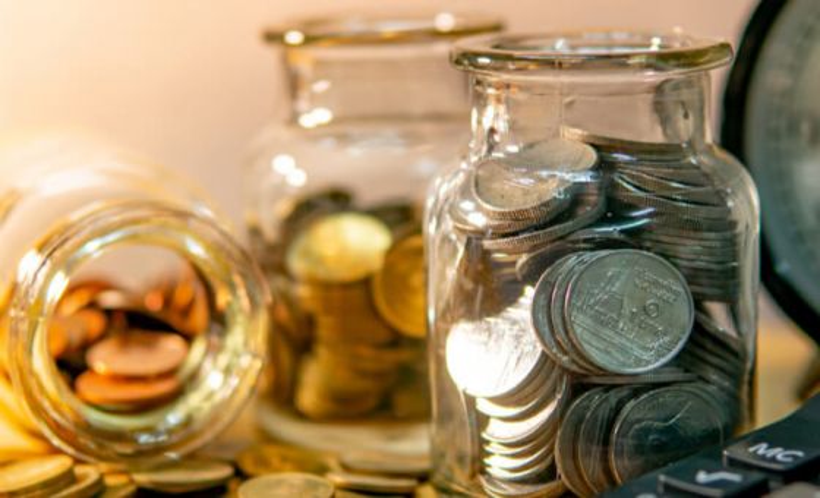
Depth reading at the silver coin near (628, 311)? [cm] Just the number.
33.1
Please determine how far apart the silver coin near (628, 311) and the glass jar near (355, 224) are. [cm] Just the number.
7.9
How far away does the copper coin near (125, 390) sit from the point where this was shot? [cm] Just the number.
38.4
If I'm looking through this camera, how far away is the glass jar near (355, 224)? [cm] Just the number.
39.6
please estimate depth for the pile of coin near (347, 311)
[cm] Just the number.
39.3
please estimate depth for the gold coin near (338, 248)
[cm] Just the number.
39.4
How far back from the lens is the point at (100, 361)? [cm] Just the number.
39.8
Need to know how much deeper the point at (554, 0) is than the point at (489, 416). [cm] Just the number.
11.1
